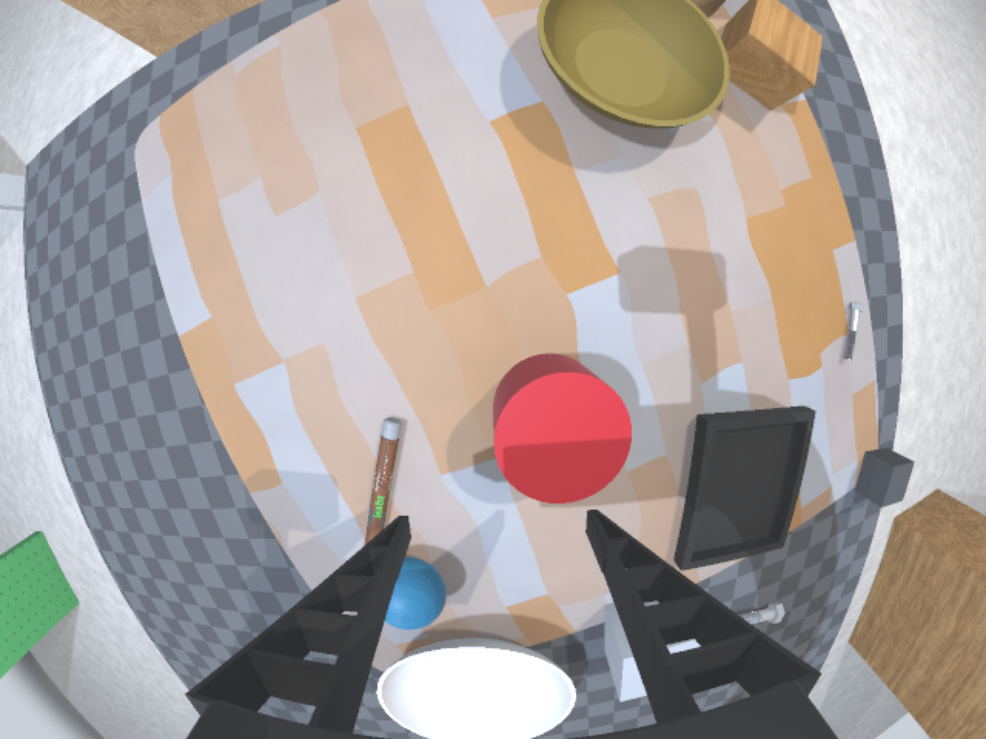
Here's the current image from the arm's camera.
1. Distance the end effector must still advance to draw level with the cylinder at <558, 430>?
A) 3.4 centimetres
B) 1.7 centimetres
B)
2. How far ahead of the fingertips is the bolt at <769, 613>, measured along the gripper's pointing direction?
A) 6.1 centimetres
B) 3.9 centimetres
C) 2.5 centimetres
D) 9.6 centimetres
A)
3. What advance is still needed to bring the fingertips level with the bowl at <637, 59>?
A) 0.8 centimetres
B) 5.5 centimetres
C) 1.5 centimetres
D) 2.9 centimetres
B)
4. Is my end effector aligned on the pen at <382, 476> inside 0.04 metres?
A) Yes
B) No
B)
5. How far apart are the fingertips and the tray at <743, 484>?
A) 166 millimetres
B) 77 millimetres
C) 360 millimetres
A)
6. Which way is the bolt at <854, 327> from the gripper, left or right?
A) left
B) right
B)
